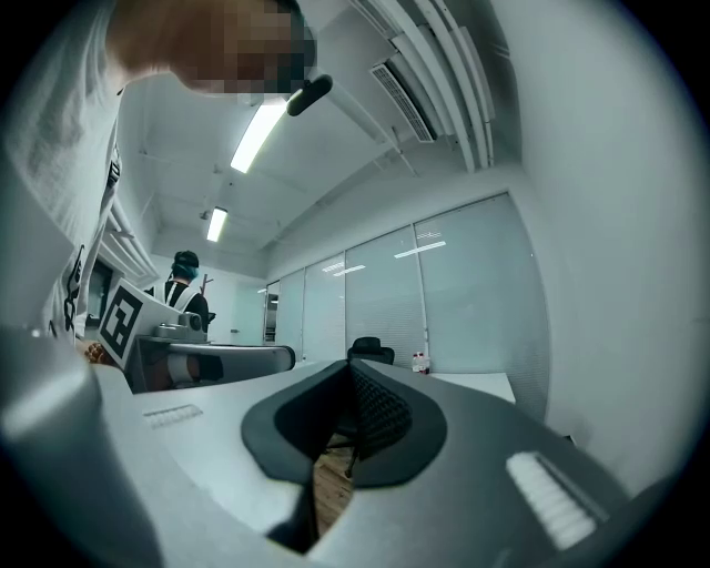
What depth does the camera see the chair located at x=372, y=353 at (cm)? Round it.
148
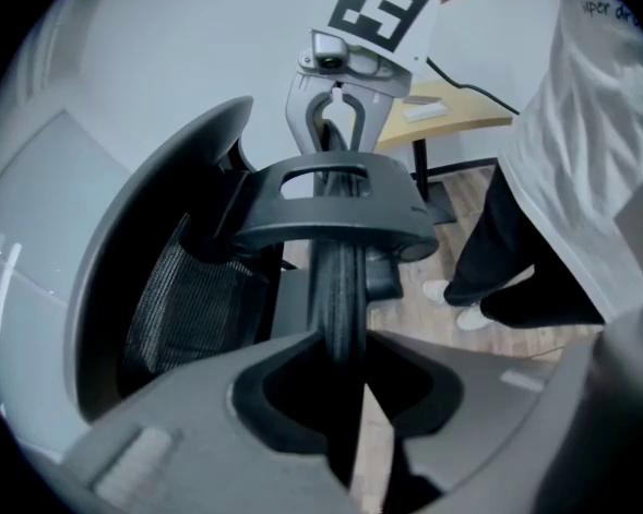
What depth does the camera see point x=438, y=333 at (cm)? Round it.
67
